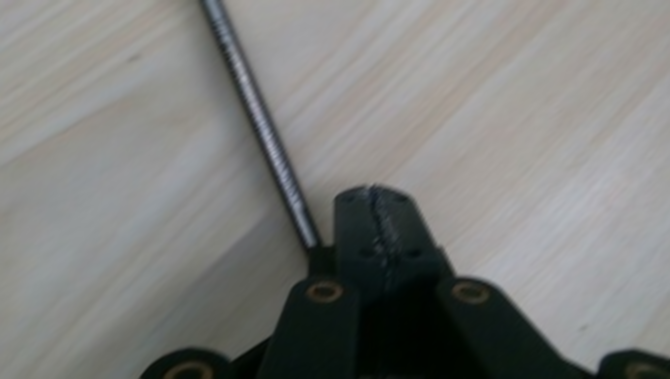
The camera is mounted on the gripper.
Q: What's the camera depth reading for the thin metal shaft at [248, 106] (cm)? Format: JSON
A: {"result_cm": 12.6}
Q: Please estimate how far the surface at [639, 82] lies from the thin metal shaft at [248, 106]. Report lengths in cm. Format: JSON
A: {"result_cm": 12.7}
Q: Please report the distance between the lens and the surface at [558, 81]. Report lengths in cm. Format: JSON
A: {"result_cm": 14.0}
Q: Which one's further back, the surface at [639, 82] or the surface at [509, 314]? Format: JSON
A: {"result": "surface at [639, 82]"}
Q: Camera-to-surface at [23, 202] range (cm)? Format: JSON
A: {"result_cm": 11.4}
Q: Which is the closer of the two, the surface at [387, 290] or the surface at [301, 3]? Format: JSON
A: {"result": "surface at [387, 290]"}
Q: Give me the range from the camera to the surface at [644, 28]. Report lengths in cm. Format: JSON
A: {"result_cm": 14.9}
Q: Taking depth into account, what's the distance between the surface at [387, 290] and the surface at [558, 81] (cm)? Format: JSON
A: {"result_cm": 10.3}
